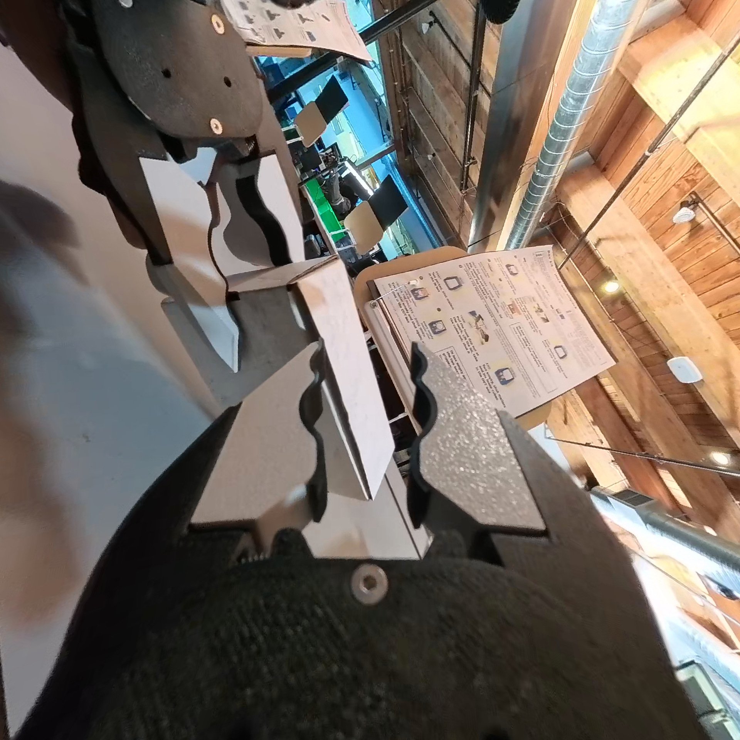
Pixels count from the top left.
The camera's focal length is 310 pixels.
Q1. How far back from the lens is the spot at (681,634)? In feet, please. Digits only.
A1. 16.4

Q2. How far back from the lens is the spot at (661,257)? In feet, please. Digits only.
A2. 9.7

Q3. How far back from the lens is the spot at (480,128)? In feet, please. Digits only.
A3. 15.1

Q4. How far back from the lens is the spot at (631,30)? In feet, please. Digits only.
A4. 5.8

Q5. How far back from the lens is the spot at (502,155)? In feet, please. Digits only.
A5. 10.2

